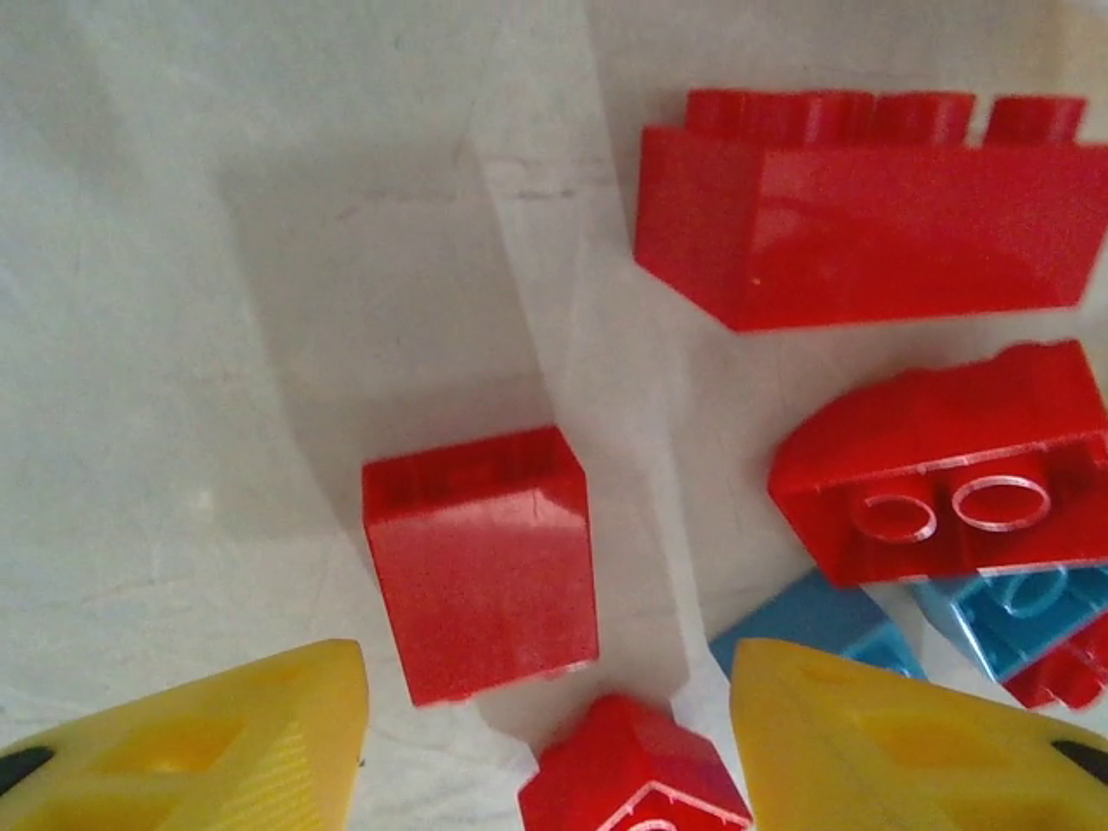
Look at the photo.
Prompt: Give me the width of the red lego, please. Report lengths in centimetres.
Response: around 3.1 centimetres

